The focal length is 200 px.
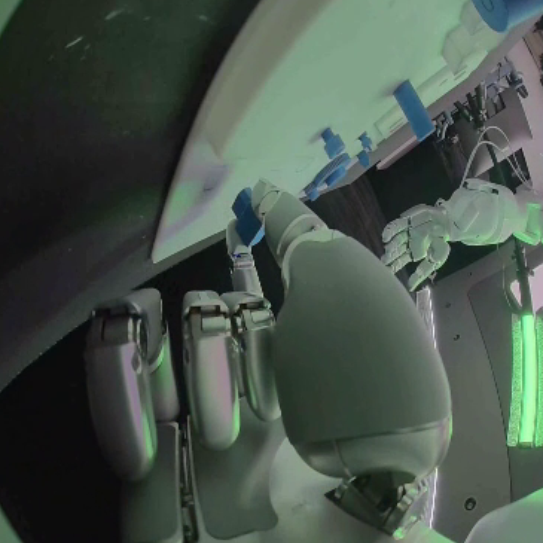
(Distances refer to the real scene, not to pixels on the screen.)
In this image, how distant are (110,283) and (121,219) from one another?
7.0 centimetres

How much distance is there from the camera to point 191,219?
140 millimetres

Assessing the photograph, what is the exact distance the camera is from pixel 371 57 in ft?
0.20

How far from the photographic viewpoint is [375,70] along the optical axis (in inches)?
2.86

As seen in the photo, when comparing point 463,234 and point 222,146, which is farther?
point 463,234

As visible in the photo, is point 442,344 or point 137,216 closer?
point 137,216

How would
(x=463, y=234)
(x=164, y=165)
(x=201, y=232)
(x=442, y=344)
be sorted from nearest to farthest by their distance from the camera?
(x=164, y=165), (x=201, y=232), (x=463, y=234), (x=442, y=344)

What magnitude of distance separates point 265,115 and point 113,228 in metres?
0.09

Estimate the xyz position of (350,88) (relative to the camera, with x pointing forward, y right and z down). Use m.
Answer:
(0.080, 0.038, -0.075)

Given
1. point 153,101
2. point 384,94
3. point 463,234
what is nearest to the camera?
point 153,101

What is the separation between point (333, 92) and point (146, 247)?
0.14m

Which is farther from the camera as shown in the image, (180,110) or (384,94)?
(384,94)

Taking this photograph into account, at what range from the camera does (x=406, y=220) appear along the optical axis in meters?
0.35

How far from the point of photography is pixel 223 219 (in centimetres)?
18.9

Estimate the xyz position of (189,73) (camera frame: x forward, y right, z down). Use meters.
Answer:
(0.053, -0.029, -0.053)

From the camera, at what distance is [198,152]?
0.08 m

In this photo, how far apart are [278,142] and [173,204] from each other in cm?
6.5

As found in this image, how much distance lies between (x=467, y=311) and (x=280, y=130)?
271.3 cm

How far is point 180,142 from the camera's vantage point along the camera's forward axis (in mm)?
77

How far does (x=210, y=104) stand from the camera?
0.07 metres

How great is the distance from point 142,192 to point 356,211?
1.68 meters

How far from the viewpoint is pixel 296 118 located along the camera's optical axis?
82 millimetres

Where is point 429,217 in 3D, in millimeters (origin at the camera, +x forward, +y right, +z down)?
(316, 312, -87)
